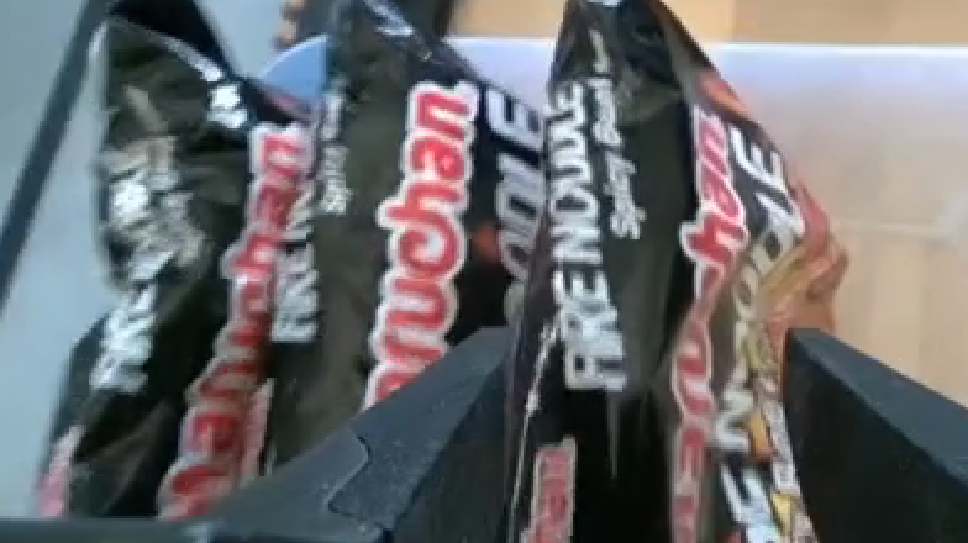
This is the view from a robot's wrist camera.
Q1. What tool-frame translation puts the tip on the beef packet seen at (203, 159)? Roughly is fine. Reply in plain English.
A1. About 8 cm left, 2 cm up and 5 cm forward.

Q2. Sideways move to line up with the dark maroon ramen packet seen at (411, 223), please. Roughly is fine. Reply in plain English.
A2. Around 4 cm left.

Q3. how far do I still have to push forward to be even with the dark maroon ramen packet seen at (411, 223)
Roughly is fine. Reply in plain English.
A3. 3 cm forward.

